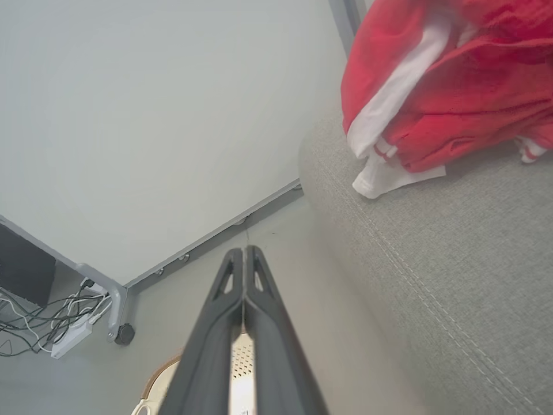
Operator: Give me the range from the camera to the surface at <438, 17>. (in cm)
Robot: Close to 21.4 centimeters.
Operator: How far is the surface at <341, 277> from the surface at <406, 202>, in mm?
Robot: Roughly 414 millimeters in a straight line.
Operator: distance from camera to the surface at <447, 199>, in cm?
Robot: The surface at <447, 199> sits about 23.6 centimeters away.
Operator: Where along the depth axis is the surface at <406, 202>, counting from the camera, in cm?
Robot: It's about 25.8 centimeters away.
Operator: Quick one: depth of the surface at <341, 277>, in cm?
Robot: That's 64.1 centimeters.
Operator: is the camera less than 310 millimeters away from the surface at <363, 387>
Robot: No
